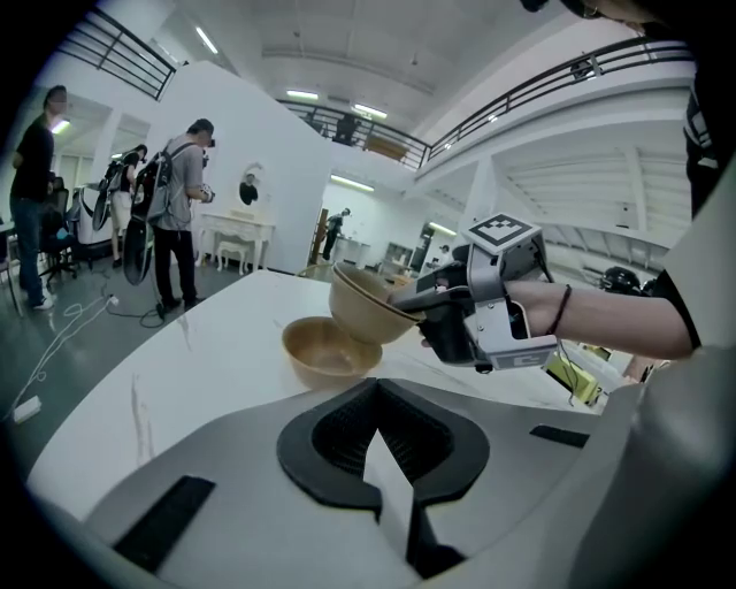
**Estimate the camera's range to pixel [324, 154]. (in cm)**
211.0 centimeters

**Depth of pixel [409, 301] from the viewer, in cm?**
19.5 centimeters

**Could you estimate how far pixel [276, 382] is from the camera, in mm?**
169 millimeters

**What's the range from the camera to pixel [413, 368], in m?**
0.262 meters

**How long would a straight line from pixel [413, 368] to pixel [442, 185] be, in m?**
3.874 meters

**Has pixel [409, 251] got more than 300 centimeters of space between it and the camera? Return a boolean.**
true

